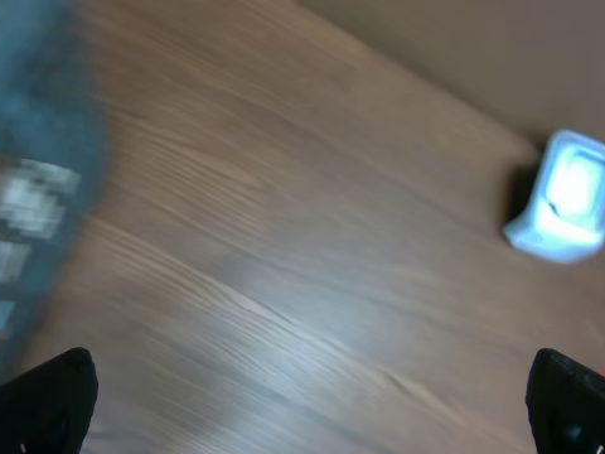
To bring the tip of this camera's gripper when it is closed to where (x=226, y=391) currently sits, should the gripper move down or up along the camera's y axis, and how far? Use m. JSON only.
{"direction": "down", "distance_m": 0.128}

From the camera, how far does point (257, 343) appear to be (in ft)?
1.381

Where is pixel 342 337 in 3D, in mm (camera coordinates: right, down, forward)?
(43, 119, 441)

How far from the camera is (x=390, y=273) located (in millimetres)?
474

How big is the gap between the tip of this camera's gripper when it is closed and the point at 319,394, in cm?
35.4

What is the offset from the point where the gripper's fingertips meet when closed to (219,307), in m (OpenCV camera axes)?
(-0.085, 0.049, 0.328)

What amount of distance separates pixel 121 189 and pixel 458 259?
396mm

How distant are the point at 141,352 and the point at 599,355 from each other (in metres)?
0.541

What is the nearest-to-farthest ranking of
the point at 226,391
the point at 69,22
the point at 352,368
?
the point at 226,391
the point at 352,368
the point at 69,22

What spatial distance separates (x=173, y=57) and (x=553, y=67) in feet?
1.485

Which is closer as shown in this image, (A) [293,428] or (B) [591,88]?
(A) [293,428]

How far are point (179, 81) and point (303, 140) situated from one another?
0.161 metres

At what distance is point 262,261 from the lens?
0.446m

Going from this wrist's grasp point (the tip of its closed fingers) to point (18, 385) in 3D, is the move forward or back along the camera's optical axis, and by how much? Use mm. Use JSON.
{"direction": "back", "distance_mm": 21}

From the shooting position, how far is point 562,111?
1.710ft

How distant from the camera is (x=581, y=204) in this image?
1.556 ft

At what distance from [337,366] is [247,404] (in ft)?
0.325

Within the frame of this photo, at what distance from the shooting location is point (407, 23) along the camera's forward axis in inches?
20.37

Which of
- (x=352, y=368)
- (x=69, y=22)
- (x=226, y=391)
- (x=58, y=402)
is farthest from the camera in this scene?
(x=69, y=22)

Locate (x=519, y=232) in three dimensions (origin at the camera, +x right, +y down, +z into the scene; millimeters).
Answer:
(267, 7, 498)

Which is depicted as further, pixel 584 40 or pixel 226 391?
pixel 584 40

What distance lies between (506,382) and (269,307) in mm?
289

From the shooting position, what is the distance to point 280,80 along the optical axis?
1.688 ft

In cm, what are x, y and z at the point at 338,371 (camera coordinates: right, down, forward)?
(3.8, 15.2, 43.0)

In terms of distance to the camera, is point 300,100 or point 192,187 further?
point 300,100

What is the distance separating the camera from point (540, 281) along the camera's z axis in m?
0.517

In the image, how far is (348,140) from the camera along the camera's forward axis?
0.511 m
